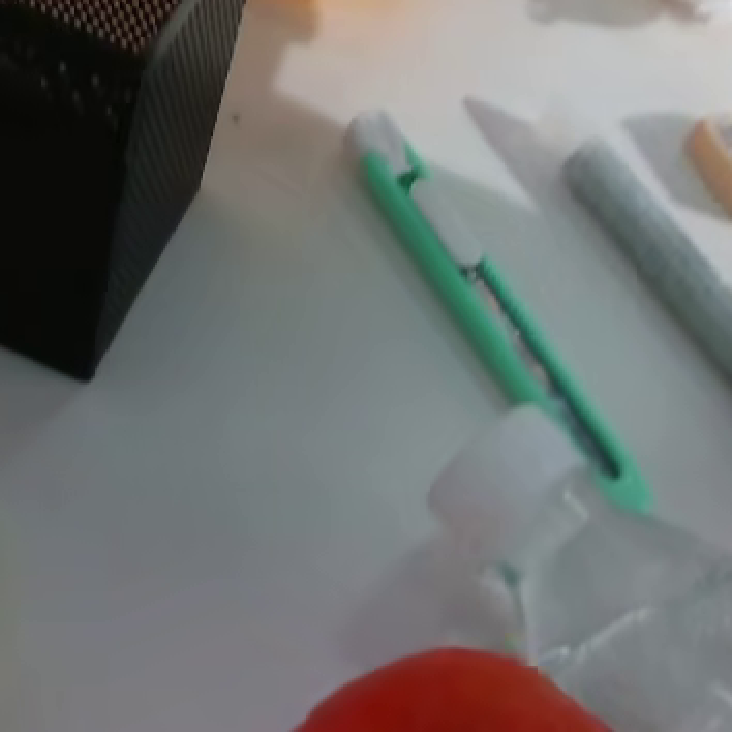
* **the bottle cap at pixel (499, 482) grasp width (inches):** 0.8
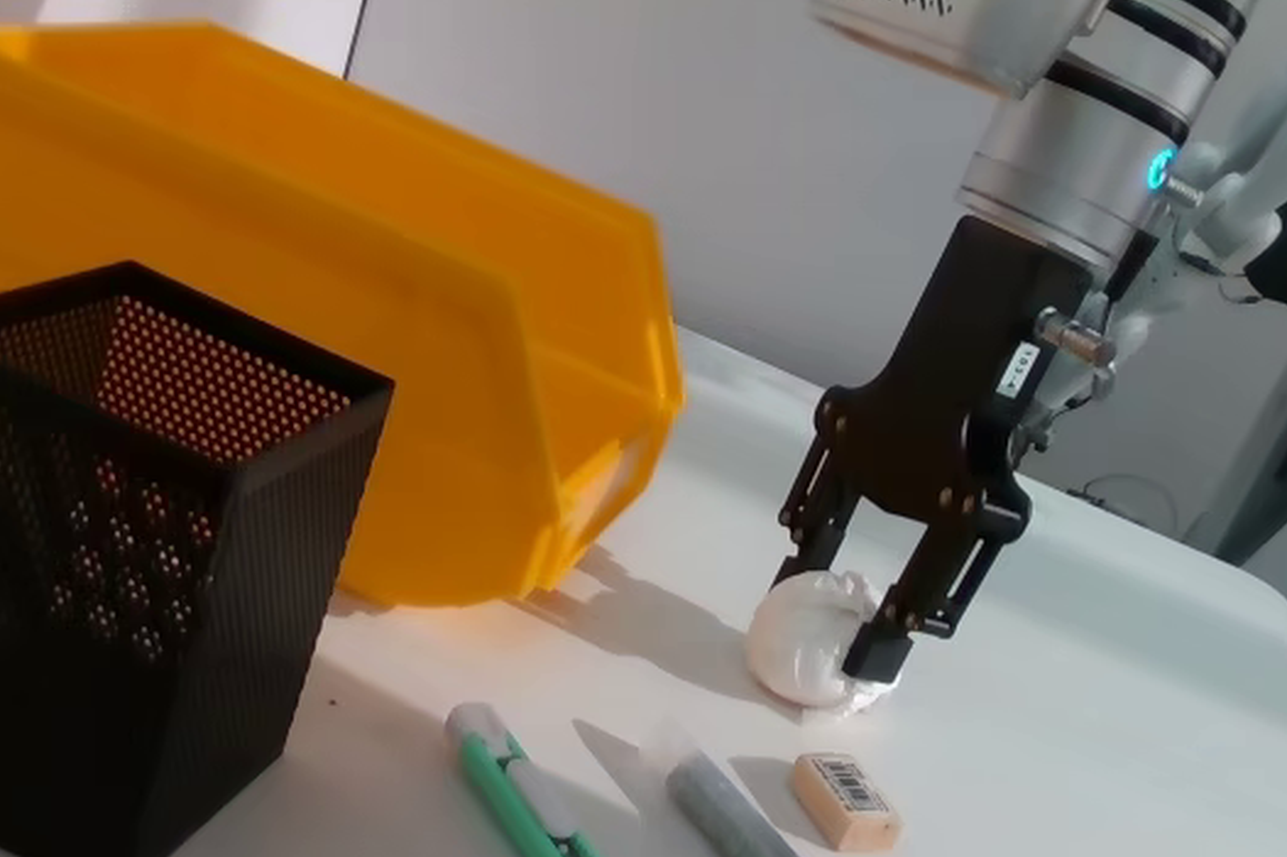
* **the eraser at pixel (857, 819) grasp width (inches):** 0.9
